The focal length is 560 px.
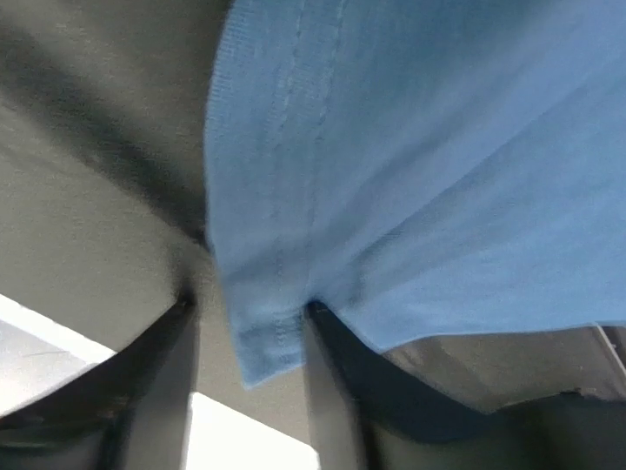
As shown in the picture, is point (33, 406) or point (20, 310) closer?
point (33, 406)

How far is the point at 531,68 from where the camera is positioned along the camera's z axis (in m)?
0.10

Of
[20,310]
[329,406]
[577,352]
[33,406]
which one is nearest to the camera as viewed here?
[33,406]

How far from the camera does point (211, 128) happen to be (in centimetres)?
10.1

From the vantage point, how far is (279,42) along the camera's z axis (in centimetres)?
9.1

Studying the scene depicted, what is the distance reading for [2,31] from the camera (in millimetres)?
84

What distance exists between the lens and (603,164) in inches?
4.91

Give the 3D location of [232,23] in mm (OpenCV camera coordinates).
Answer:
(-13, -33, 87)

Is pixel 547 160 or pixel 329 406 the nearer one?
pixel 329 406

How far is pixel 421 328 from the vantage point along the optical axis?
165mm

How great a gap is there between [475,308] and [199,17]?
109 mm

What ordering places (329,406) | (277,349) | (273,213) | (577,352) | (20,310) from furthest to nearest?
(577,352) → (277,349) → (20,310) → (273,213) → (329,406)

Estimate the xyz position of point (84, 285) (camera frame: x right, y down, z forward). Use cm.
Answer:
(-5.8, 1.3, 13.6)

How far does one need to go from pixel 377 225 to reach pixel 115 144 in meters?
0.06

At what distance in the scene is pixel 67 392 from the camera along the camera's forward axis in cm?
8.3

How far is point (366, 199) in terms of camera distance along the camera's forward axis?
0.12m

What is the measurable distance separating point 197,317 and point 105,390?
65mm

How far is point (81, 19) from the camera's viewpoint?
84 mm

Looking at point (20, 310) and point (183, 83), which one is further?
point (20, 310)

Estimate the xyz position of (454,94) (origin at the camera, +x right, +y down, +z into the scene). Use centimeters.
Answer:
(2.4, -2.4, 10.1)

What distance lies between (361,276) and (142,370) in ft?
0.21

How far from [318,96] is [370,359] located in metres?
0.05

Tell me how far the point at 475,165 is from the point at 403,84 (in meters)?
0.03
